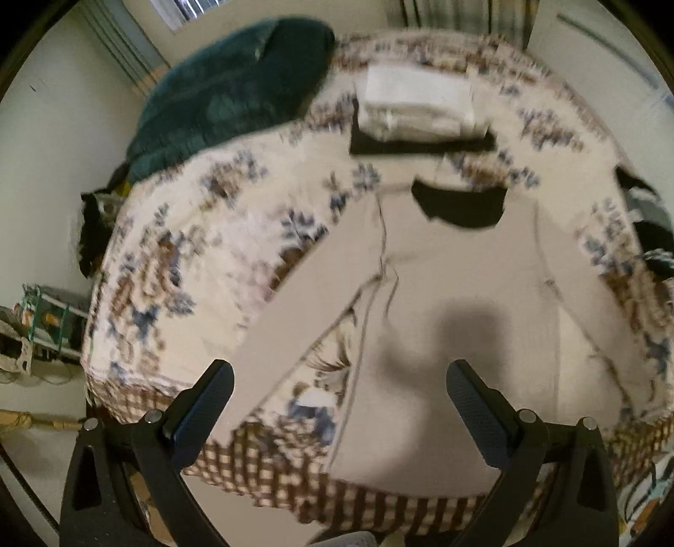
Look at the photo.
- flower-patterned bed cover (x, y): (181,236)
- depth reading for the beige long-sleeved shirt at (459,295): 0.34 m
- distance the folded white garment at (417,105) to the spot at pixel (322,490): 0.60 m
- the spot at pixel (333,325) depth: 0.37 m
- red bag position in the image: not in the image
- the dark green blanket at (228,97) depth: 0.51 m
